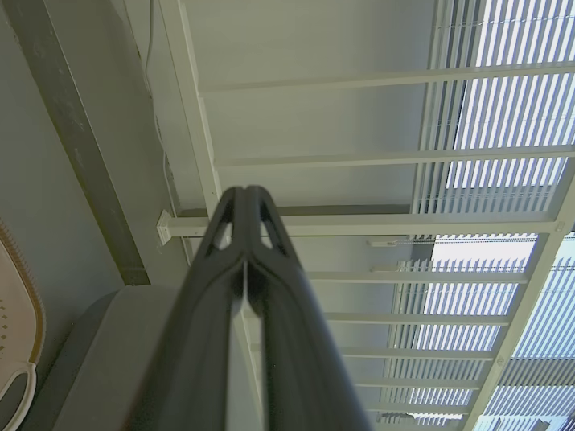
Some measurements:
farther from camera (point x=2, y=289 vs point x=117, y=155): point x=117, y=155
farther item, point x=310, y=256 vs point x=569, y=322: point x=569, y=322
distance from point x=338, y=112 to point x=259, y=125: 21.7 centimetres
point x=310, y=256 / point x=2, y=289 distance: 88.5 centimetres
